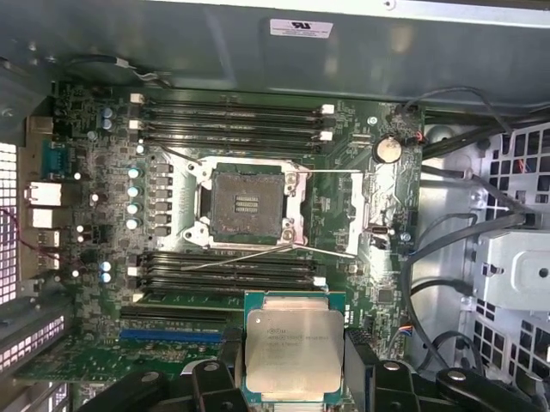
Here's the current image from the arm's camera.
In reality, the dark open socket is 5.9 centimetres wide.
Checking the cpu against the dark open socket, the one with less depth is the cpu.
